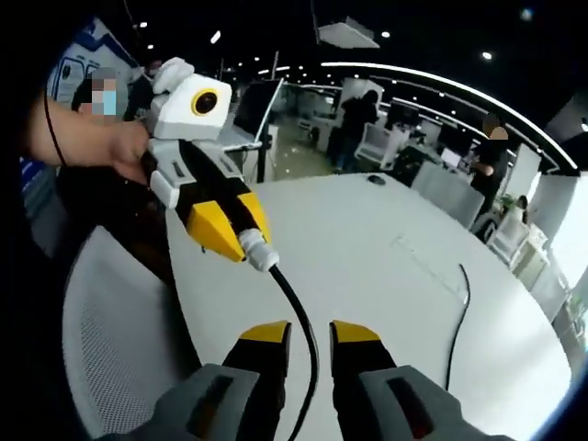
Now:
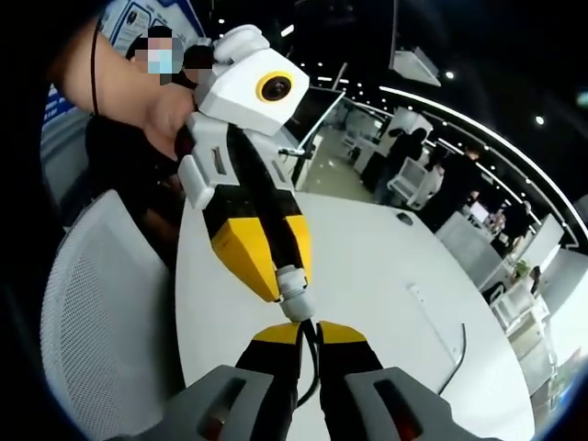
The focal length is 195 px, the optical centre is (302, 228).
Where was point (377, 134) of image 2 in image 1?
[331, 110]
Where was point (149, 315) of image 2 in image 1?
[162, 333]
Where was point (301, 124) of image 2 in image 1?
[252, 120]
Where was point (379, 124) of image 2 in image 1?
[331, 99]
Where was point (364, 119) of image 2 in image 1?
[314, 99]
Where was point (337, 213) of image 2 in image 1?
[308, 192]
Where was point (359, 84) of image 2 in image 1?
[301, 67]
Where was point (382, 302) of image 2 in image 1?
[372, 260]
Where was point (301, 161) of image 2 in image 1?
[262, 153]
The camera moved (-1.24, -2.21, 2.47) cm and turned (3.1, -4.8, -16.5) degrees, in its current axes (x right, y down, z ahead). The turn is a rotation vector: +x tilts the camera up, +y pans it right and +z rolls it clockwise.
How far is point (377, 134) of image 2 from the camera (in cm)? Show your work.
In image 1: (331, 110)
Lens distortion: too large to triangulate
Estimated depth ≈ 460.9 cm
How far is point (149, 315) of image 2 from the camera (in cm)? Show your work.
In image 1: (162, 333)
Lens distortion: too large to triangulate
Estimated depth ≈ 21.7 cm
